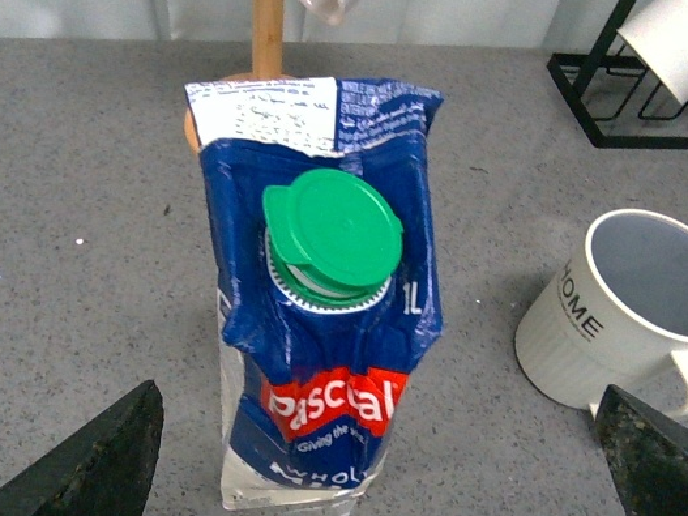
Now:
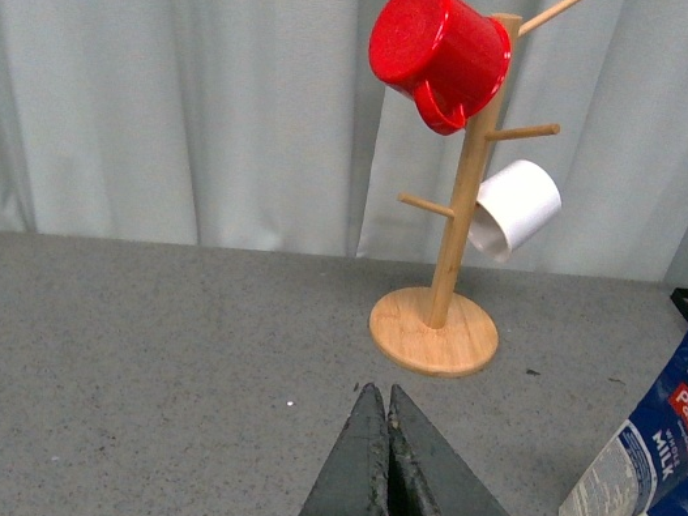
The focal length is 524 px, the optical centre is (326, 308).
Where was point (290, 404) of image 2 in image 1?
[80, 242]
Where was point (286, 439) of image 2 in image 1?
[75, 287]
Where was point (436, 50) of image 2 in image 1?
out of view
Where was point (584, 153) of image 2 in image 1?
out of view
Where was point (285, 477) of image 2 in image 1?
[73, 335]
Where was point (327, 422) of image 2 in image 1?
[128, 259]
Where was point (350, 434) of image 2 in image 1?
on the gripper
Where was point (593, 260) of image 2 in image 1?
[463, 24]
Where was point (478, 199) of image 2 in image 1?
out of view
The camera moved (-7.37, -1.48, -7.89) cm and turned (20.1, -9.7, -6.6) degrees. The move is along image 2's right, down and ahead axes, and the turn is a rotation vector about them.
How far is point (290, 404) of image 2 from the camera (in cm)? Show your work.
Match in image 1: (80, 242)
Lens distortion: small
Without the rotation = (80, 242) rotated by (-20.1, 9.7, 6.6) degrees = (178, 405)
Disparity in x = 178 - 290 = -112 px
Pixels from centre = 178 - 326 = -148 px
Depth = (focal length * move right - pixels from centre * move ahead) / disparity = (524 * (-7.37) - (-148) * (-7.89)) / (-112) = (-3861.88 - 1167.72) / (-112) = -5029.6 / (-112) = 44.9 cm
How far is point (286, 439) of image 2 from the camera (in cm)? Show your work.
Match in image 1: (75, 287)
Lens distortion: small
Without the rotation = (75, 287) rotated by (-20.1, 9.7, 6.6) degrees = (163, 448)
Disparity in x = 163 - 286 = -123 px
Pixels from centre = 163 - 326 = -163 px
Depth = (focal length * move right - pixels from centre * move ahead) / disparity = (524 * (-7.37) - (-163) * (-7.89)) / (-123) = (-3861.88 - 1286.07) / (-123) = -5147.95 / (-123) = 41.9 cm
